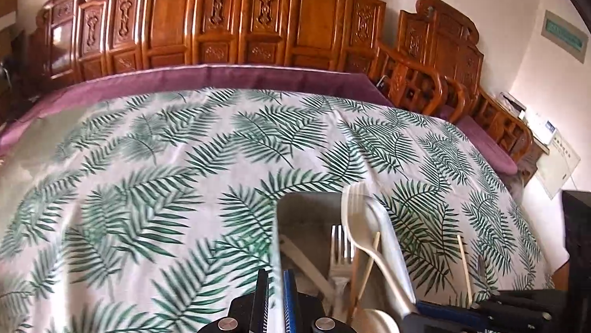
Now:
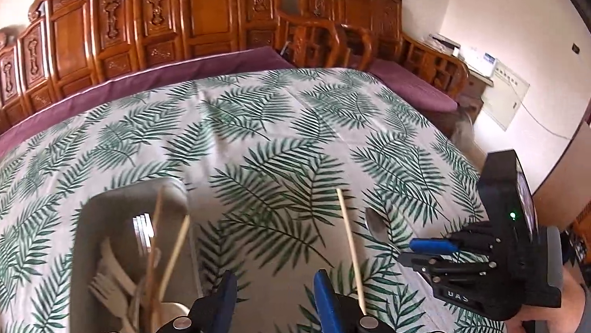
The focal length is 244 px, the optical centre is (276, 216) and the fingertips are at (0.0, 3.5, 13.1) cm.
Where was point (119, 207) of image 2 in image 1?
[312, 210]
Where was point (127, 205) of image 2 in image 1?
[321, 211]
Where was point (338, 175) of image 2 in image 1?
[456, 224]
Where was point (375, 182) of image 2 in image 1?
[477, 234]
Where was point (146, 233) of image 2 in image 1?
[345, 243]
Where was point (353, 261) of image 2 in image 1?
[468, 293]
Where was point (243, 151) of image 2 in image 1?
[391, 184]
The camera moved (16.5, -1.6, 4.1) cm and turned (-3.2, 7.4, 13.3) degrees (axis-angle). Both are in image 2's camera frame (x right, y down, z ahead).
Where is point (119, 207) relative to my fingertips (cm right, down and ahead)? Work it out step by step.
Same point in image 1: (312, 210)
Lens distortion: too large to triangulate
Depth by eye ≈ 22.3 cm
Right of the camera ≈ -16.8 cm
Down from the camera ≈ -1.0 cm
From the fingertips = (right, down, depth) − fingertips = (-16.8, -1.0, 22.3) − (0.0, 3.5, 13.1) = (-16.8, -4.5, 9.2) cm
Would closing now pinch that exact spot? no
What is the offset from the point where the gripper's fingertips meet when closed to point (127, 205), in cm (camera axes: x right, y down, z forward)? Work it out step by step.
Same point in image 1: (321, 211)
Lens distortion: too large to triangulate
Depth by eye ≈ 22.7 cm
Right of the camera ≈ -16.0 cm
Down from the camera ≈ -1.1 cm
From the fingertips = (right, down, depth) − fingertips = (-16.0, -1.1, 22.7) − (0.0, 3.5, 13.1) = (-16.0, -4.6, 9.6) cm
Would closing now pinch that exact spot? no
